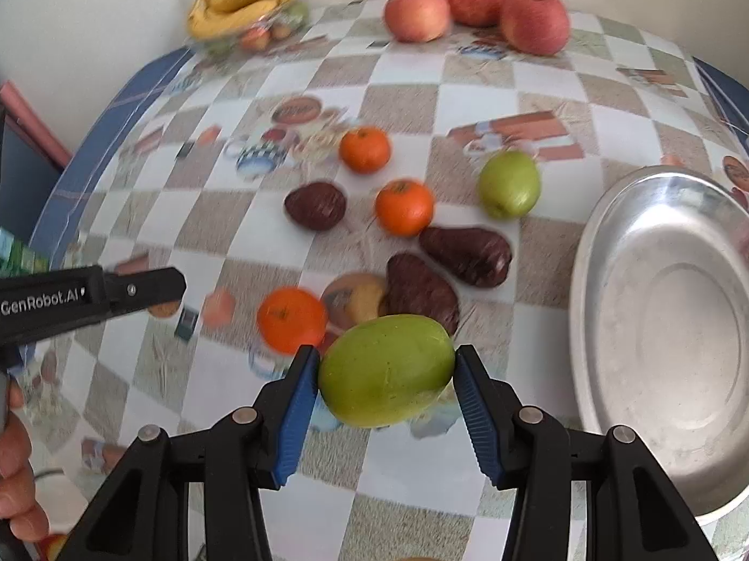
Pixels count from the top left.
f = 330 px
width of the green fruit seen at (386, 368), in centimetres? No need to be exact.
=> Close to 5 cm.
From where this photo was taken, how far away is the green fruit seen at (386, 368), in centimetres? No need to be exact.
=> 10 cm, roughly.
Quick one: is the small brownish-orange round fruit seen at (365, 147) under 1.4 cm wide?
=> no
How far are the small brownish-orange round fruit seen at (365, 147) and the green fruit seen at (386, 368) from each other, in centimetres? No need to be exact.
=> Best guess: 15 cm.
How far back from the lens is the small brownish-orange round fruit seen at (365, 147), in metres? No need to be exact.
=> 0.21 m from the camera.
